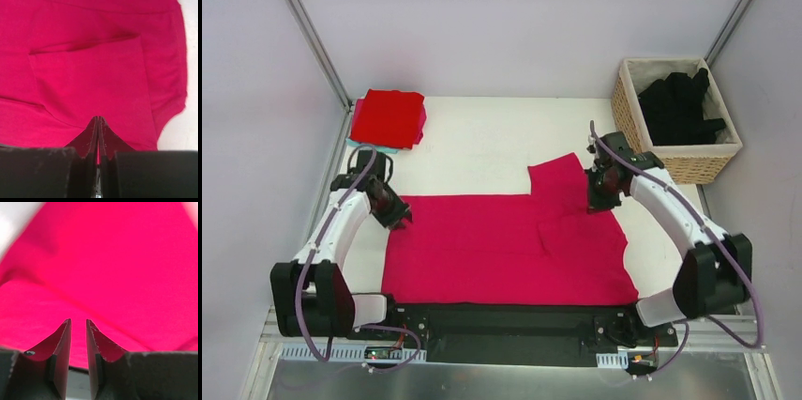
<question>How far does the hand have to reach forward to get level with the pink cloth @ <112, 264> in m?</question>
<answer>about 0.084 m</answer>
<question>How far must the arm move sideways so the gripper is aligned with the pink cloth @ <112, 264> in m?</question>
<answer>0.042 m right</answer>
